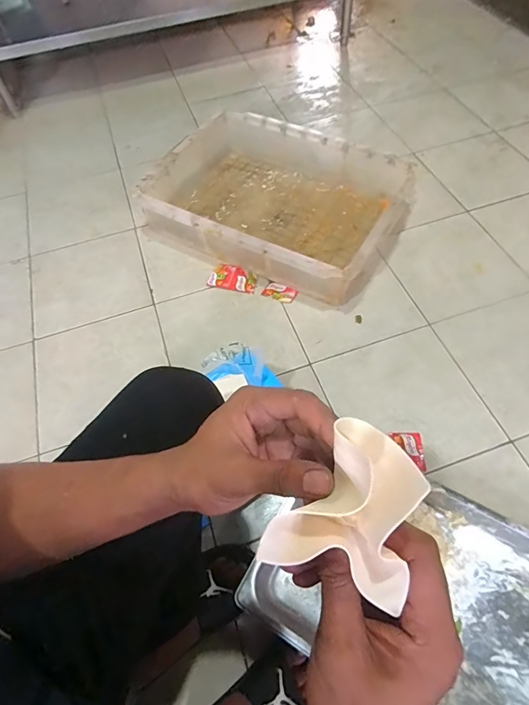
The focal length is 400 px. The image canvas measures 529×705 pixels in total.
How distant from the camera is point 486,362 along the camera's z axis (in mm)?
886

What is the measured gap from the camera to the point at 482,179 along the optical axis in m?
1.215

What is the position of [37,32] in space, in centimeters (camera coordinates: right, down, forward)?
(-81.0, -113.9, 141.9)

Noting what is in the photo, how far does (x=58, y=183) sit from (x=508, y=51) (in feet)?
5.833

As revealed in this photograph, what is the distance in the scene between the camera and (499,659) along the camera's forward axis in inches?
24.09

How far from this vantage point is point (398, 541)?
0.673ft

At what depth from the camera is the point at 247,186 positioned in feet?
4.050

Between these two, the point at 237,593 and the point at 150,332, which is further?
the point at 150,332

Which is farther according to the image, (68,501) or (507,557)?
(507,557)

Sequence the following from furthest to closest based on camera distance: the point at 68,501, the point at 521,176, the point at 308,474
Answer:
1. the point at 521,176
2. the point at 68,501
3. the point at 308,474

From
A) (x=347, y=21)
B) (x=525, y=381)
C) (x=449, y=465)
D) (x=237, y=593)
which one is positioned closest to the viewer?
(x=237, y=593)

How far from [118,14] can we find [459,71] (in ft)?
4.400

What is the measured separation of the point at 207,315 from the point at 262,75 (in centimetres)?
124.8

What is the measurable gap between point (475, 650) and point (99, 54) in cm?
235.9

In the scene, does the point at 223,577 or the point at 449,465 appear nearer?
the point at 223,577

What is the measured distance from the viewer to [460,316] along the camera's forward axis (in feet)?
3.140

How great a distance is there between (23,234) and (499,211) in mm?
1373

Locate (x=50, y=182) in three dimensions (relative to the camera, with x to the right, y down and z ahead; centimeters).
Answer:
(-70.0, -55.9, 130.5)

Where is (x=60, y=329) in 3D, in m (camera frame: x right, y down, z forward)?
(-0.507, -0.057, 0.991)

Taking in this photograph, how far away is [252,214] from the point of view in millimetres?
1163

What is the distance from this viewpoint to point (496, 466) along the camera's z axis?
764mm

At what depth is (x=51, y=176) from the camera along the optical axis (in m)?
1.321

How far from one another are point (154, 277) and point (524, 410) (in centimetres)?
91.8
